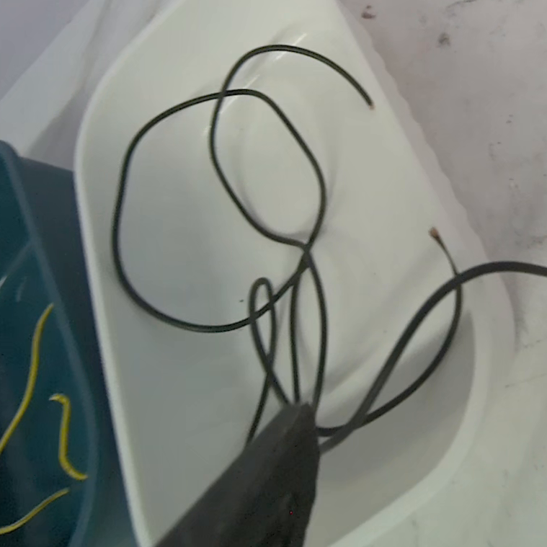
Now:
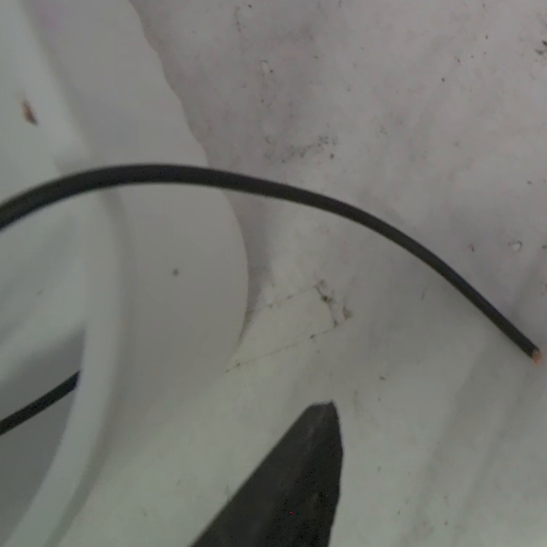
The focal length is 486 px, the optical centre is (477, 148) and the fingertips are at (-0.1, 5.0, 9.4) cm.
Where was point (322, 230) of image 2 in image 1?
out of view
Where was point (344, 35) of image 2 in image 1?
out of view
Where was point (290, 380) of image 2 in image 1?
[543, 399]
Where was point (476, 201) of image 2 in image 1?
out of view
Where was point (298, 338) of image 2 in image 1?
[546, 370]
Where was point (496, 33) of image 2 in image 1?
out of view
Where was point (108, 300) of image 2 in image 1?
[481, 334]
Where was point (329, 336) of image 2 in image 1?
out of view
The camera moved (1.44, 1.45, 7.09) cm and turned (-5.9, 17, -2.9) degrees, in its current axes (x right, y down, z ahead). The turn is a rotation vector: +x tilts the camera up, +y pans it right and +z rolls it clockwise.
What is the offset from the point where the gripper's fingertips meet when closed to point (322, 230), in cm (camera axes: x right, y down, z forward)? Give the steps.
Match in image 1: out of view, so can't triangulate
Depth ~ 14.1 cm
Right of the camera ~ -4.5 cm
Down from the camera ~ 2.2 cm
From the fingertips = (right, down, depth) - fingertips = (-4.5, 2.2, 14.1) - (-0.1, 5.0, 9.4) = (-4.4, -2.8, 4.7) cm
Between the fingers? no
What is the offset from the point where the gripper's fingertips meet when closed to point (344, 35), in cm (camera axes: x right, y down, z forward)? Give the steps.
Match in image 1: out of view, so can't triangulate
Depth ~ 14.9 cm
Right of the camera ~ -4.1 cm
Down from the camera ~ -3.2 cm
From the fingertips = (right, down, depth) - fingertips = (-4.1, -3.2, 14.9) - (-0.1, 5.0, 9.4) = (-4.0, -8.2, 5.5) cm
Between the fingers? no
